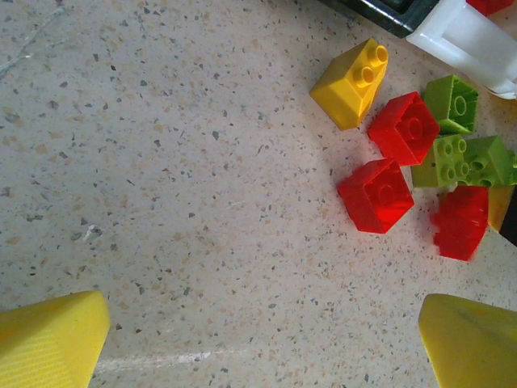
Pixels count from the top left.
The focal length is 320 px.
If we want the yellow lego seen at 345,90 and the green lego seen at 449,97 less likely to touch, which way should the green lego seen at 449,97 be nudged sideways in the picture, left or right?
Answer:
Right.
If this photo were flipped upside down, would the yellow lego seen at 345,90 appear above the red lego seen at 376,196?
Answer:
No.
Which arrow key, right or left, moves a cursor on this image from the yellow lego seen at 345,90 toward the green lego seen at 449,97?
Answer:
Right.
